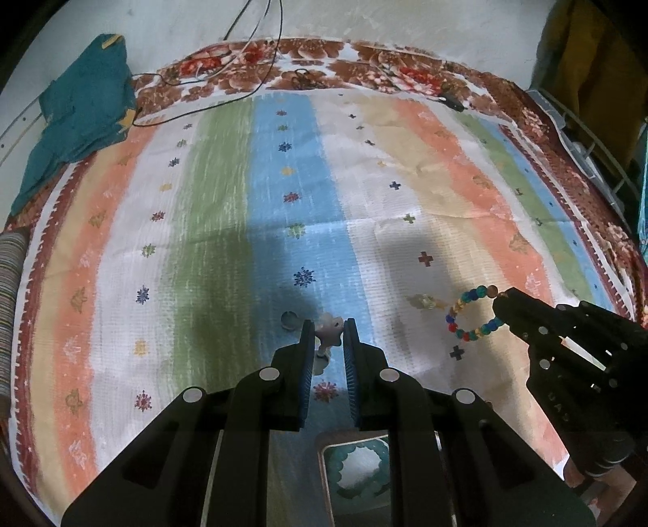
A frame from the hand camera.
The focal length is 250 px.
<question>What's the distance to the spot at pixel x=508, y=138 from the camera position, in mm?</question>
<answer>Relative to the camera, the spot at pixel x=508, y=138 sits at a depth of 523 mm.</answer>
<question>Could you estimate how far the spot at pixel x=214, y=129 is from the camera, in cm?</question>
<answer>The spot at pixel x=214, y=129 has a depth from the camera of 37 cm.</answer>
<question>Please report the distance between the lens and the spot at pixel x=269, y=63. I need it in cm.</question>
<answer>The spot at pixel x=269, y=63 is at a depth of 52 cm.</answer>
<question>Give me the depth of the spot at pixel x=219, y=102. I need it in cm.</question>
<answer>Relative to the camera, the spot at pixel x=219, y=102 sits at a depth of 42 cm.</answer>
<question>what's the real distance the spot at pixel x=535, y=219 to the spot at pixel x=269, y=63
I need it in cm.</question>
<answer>distance from the spot at pixel x=535, y=219 to the spot at pixel x=269, y=63 is roughly 77 cm</answer>
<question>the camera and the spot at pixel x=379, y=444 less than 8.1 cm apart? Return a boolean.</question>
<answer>false</answer>
